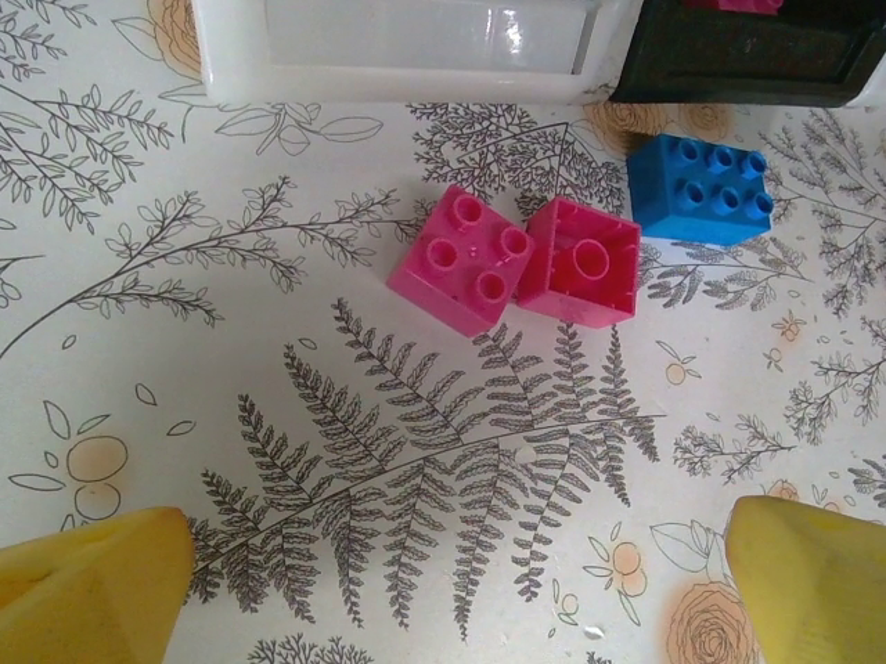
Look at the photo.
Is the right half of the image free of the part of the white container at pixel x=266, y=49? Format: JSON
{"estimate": "yes"}
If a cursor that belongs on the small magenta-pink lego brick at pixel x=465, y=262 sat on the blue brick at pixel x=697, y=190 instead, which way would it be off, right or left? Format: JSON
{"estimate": "right"}
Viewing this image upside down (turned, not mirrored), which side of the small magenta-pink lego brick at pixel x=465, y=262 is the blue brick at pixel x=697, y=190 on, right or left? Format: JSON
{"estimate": "left"}
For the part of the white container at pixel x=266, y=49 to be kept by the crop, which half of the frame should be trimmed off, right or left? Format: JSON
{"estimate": "right"}
